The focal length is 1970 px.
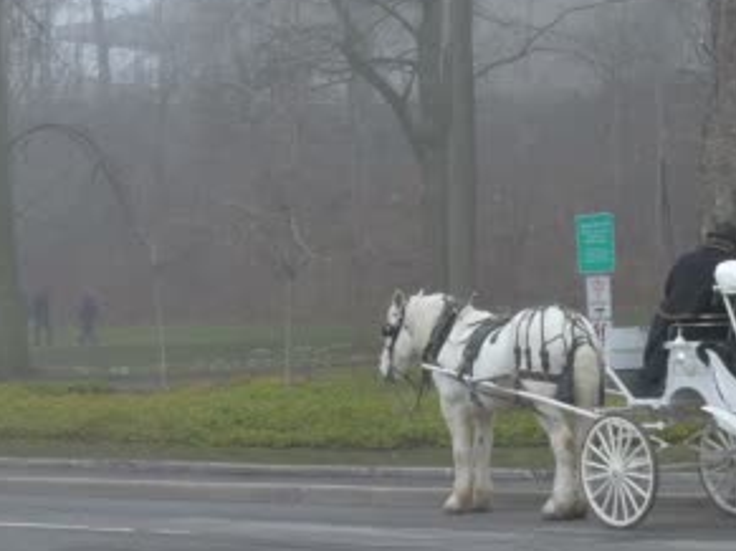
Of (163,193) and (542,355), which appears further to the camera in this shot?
(163,193)

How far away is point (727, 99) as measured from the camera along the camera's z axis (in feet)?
79.2

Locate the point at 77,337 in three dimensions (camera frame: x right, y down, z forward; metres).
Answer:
(-8.85, 1.88, 60.44)

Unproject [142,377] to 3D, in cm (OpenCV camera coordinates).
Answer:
(-445, 202, 3925)

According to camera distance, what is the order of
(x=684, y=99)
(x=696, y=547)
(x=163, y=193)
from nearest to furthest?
(x=696, y=547), (x=684, y=99), (x=163, y=193)

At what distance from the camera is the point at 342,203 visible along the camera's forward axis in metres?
61.9

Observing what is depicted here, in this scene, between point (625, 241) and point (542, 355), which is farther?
point (625, 241)

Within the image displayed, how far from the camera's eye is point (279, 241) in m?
35.6

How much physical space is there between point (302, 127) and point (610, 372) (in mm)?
26514

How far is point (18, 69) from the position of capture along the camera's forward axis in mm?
54608

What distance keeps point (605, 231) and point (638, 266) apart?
39640mm

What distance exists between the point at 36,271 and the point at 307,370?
37117 millimetres

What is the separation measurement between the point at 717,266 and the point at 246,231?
26126mm

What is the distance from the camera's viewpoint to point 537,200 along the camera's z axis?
62.7 meters

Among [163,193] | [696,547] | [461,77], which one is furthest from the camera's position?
[163,193]

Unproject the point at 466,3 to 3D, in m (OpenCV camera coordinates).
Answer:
(1.73, -4.78, 34.55)

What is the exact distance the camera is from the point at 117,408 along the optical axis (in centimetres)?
2826

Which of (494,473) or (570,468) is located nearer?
(570,468)

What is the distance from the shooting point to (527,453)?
71.1 ft

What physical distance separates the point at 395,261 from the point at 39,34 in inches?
812

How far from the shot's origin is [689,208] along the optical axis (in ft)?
196

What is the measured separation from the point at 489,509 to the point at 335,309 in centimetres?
3972

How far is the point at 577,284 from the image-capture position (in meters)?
57.8
